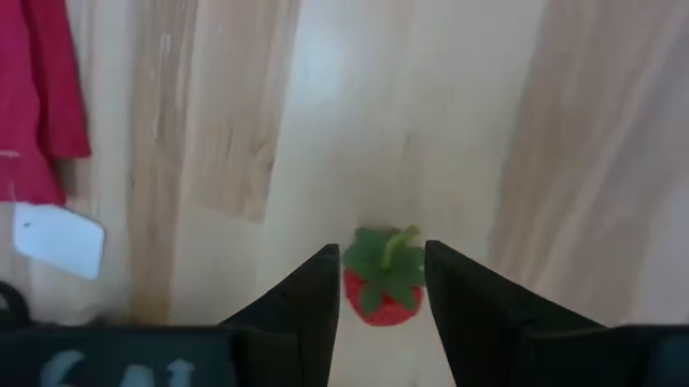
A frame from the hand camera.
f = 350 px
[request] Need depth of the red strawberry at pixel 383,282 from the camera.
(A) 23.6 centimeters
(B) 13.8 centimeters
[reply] B
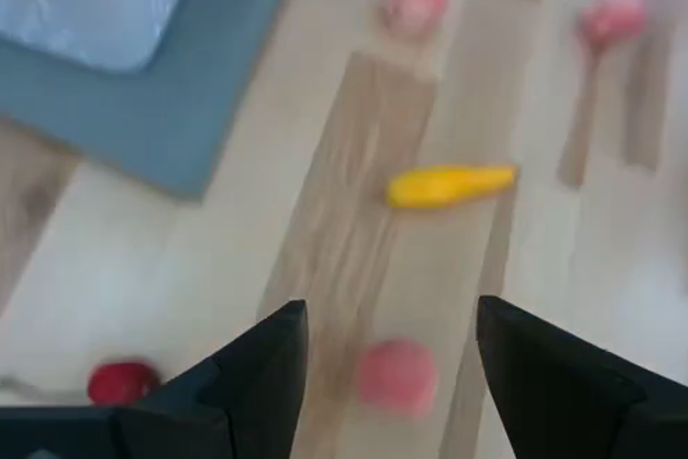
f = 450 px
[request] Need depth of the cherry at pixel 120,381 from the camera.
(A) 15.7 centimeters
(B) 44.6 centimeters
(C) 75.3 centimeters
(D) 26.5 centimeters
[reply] A
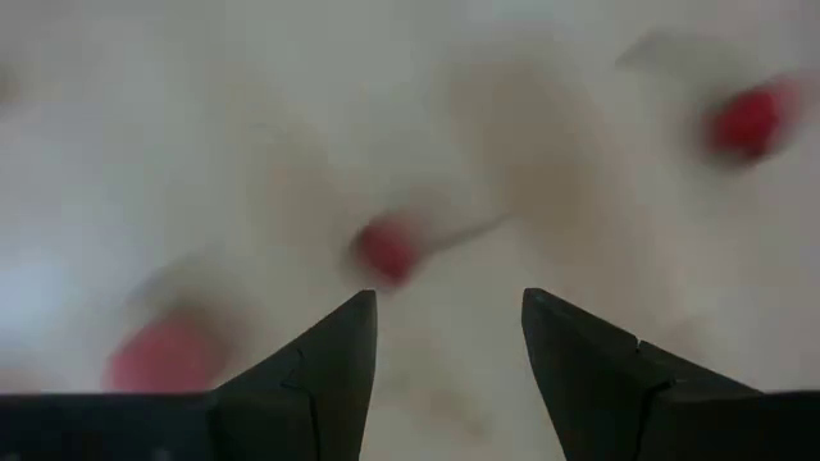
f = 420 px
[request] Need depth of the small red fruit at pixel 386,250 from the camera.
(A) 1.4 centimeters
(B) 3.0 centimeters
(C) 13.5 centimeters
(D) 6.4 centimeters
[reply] C
